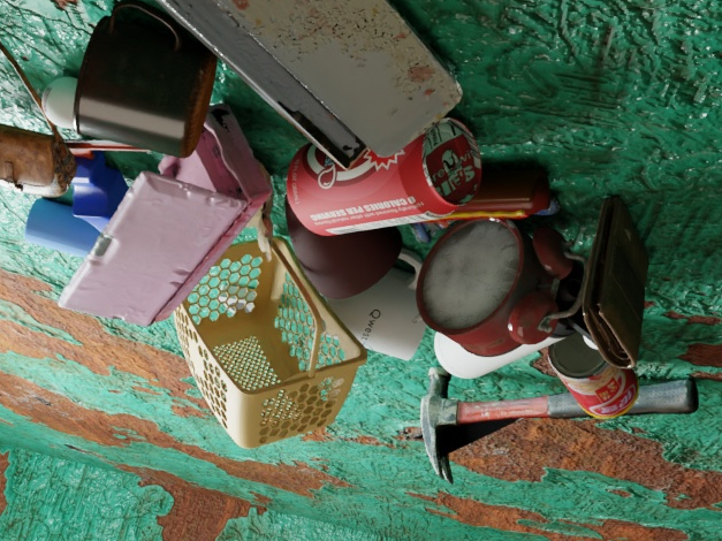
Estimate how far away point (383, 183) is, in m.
0.742
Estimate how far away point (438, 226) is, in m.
0.846
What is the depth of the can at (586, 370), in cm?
106.4
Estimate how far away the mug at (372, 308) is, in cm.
101.6
